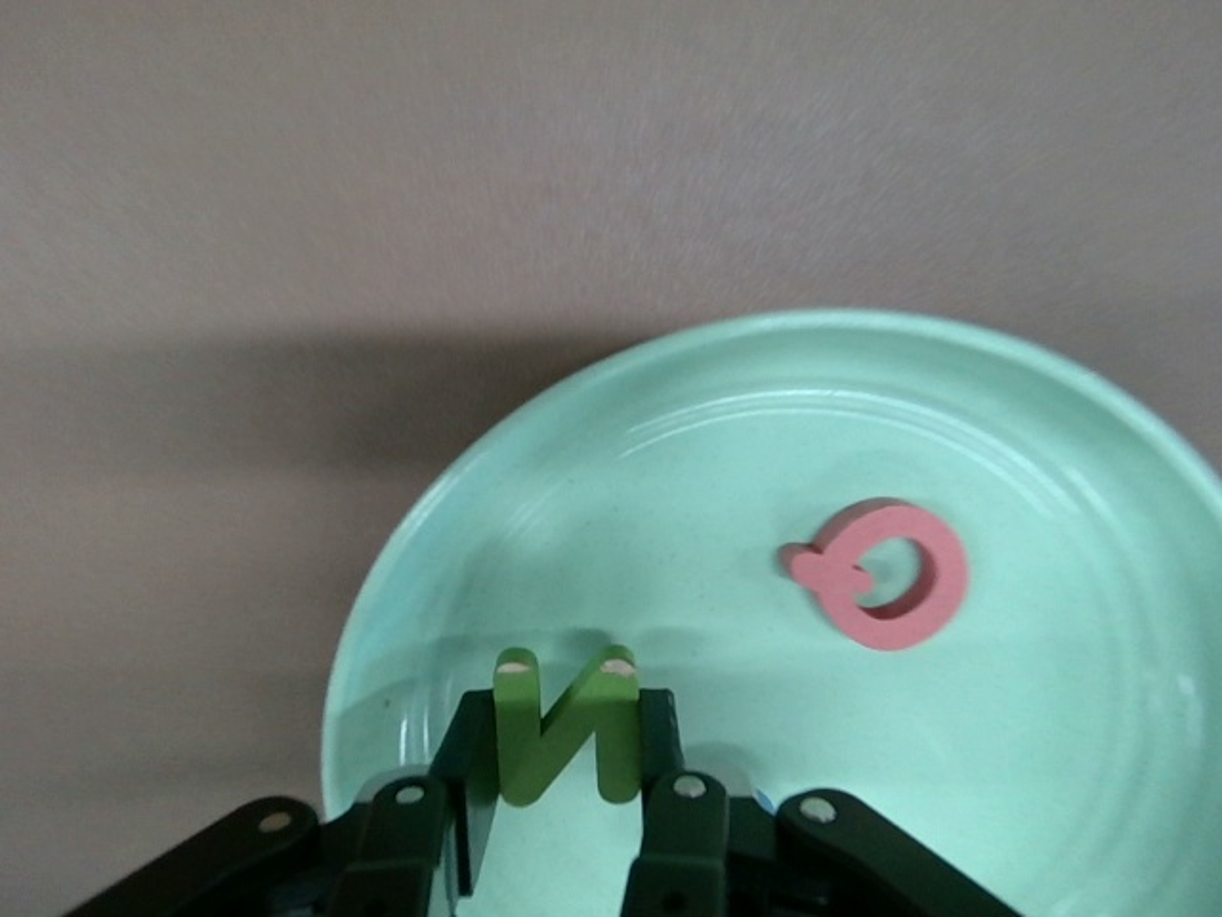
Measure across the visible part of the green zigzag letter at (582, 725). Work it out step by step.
True span ~ 2.8 cm
Opposite edges: (498, 727), (639, 724)
Apparent span = sqrt((639 - 498)**2 + (727 - 724)**2) = 141 px
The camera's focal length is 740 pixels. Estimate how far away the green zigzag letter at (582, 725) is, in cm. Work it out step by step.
Distance from the camera = focal length * true span / apparent span = 740 * 2.8 / 141 = 14.7 cm
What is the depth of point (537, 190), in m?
0.15
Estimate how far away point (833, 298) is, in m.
0.15
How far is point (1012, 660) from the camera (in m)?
0.17
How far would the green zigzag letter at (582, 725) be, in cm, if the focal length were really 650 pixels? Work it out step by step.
Distance from the camera = focal length * true span / apparent span = 650 * 2.8 / 141 = 12.9 cm
